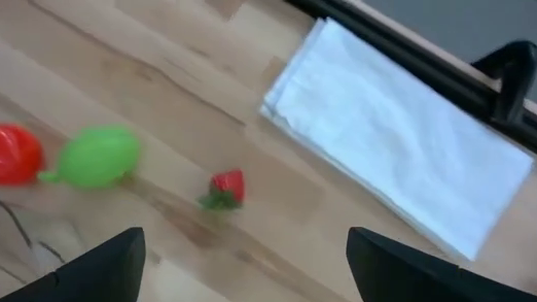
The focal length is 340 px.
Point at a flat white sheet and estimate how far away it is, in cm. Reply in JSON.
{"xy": [404, 134], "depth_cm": 31.2}
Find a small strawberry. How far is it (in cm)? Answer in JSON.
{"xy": [225, 189], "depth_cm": 27.9}
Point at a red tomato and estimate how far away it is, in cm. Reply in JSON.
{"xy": [5, 154], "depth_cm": 27.2}
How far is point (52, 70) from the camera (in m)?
0.32
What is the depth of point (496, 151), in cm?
30.9
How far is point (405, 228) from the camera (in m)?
0.31
